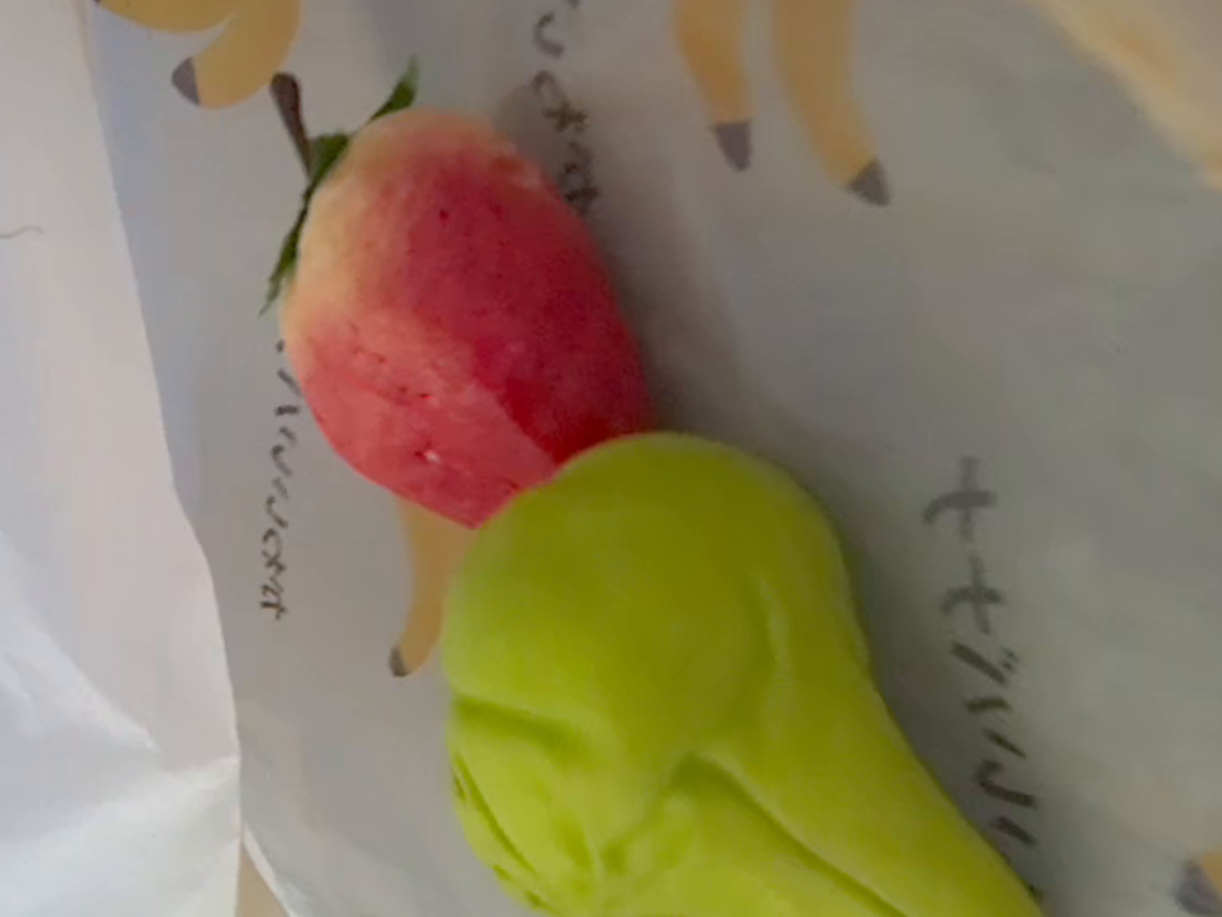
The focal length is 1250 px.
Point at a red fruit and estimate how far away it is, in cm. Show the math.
Position in the image: (457, 333)
Edge pixels: (304, 390), (586, 232)
Span in pixels = √((586 − 304)² + (390 − 232)²) = 323 px
Actual span ≈ 5.0 cm
Depth = focal length × actual span / span in pixels = 1250 × 5.0 / 323 = 19.3 cm
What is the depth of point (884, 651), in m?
0.179
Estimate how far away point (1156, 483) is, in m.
0.138
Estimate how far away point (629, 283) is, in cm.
20.0
